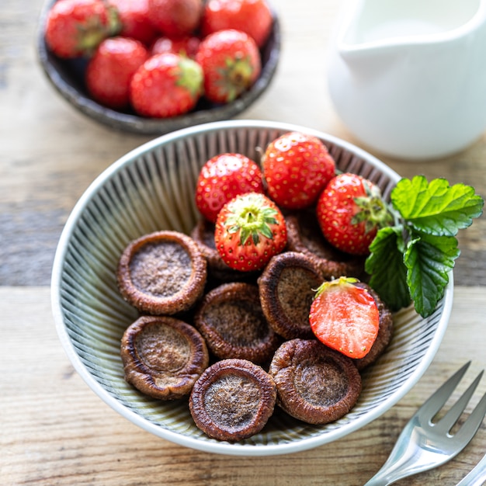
will need to grip the strawberry @ [345, 317], how wide is it
Report lengths in cm.
2.6 cm
will need to grip the chocolate mini pancake @ [314, 381], how wide is it
Report lengths in cm.
3.5 cm
will need to grip the green mint leaf @ [436, 205], how wide is it
Report lengths in cm.
2.2 cm
